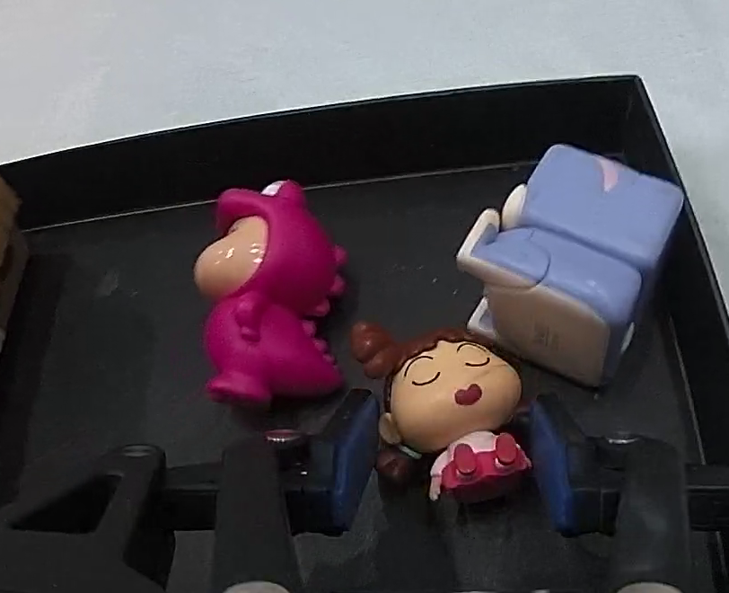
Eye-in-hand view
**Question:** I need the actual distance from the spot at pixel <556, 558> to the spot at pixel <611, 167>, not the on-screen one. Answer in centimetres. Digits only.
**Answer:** 9.6

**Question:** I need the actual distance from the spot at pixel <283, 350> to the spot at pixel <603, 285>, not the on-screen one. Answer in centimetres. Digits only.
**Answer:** 8.1

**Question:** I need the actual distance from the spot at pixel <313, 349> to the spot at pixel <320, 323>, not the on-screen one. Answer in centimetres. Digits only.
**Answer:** 1.8

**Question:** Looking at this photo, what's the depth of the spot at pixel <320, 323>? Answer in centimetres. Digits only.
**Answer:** 19.3

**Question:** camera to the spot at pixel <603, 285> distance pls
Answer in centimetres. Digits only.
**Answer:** 13.9

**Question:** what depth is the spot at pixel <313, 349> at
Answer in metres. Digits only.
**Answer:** 0.177

